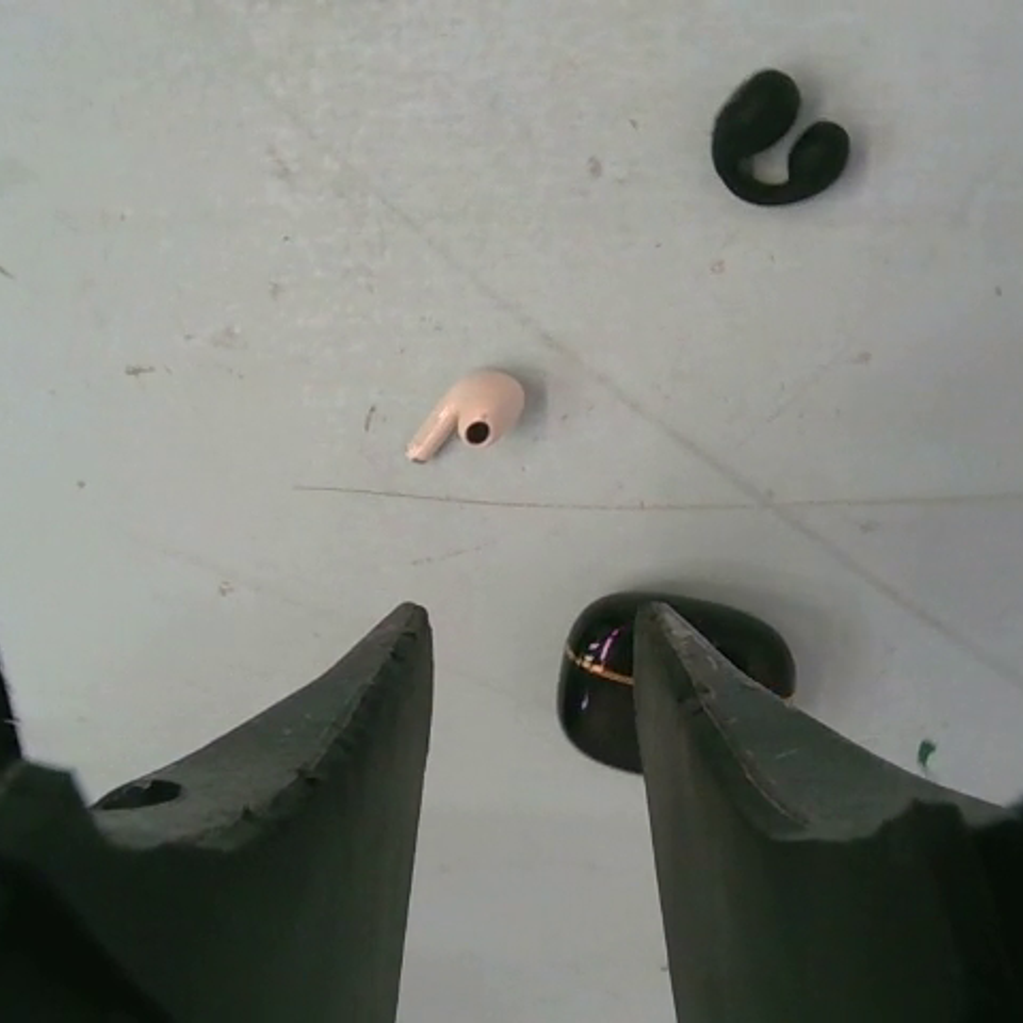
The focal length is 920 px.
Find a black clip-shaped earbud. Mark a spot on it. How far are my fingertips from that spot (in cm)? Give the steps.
Where the fingertips would meet: pixel (527, 623), depth: about 14.9 cm
Black clip-shaped earbud: pixel (759, 111), depth: about 17.4 cm
Forward = object depth - fingertip depth = 17.4 - 14.9 = 2.5 cm
Right of the fingertips: about 4.4 cm
Down from the fingertips: about -9.4 cm
Total distance = sqrt(forward^2 + right^2 + down^2) = sqrt(2.5^2 + 4.4^2 + (-9.4)^2) = 10.7 cm
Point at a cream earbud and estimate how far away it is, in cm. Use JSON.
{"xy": [476, 410], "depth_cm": 20.6}
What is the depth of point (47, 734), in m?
0.265
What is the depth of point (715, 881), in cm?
8.4
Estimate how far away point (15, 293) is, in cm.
21.9
